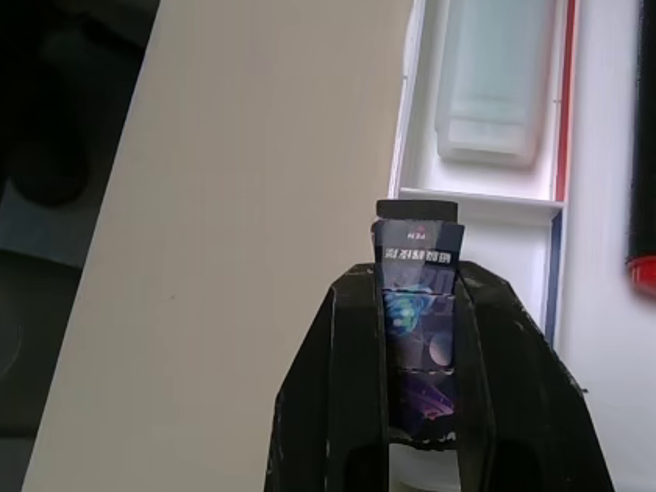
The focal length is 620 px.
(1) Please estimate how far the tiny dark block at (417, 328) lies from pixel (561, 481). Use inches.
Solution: Around 1.5 inches
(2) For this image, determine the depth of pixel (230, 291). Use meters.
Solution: Around 0.151 meters
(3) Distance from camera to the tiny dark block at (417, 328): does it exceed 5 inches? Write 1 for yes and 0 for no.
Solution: 0
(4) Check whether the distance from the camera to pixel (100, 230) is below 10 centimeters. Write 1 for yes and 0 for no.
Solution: 0
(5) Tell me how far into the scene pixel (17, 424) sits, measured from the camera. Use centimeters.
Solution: Around 31.0 centimeters
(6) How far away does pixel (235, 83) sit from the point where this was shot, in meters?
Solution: Around 0.164 meters
